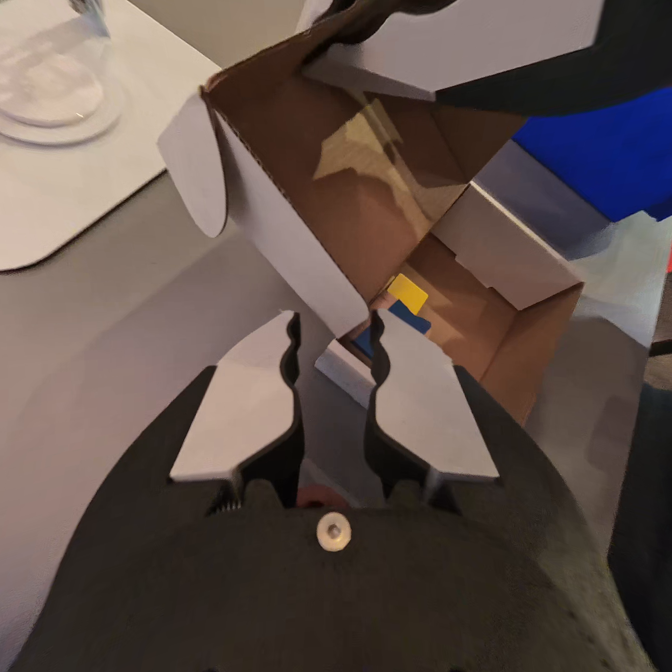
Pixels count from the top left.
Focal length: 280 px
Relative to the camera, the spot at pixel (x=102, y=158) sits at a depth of 0.188 metres.
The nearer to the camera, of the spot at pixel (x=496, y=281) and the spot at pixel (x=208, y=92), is the spot at pixel (x=208, y=92).
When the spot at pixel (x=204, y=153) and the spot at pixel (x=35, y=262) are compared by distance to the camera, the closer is the spot at pixel (x=204, y=153).
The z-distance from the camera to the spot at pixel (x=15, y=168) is 0.173 metres.
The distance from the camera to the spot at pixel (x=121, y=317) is 0.167 metres.
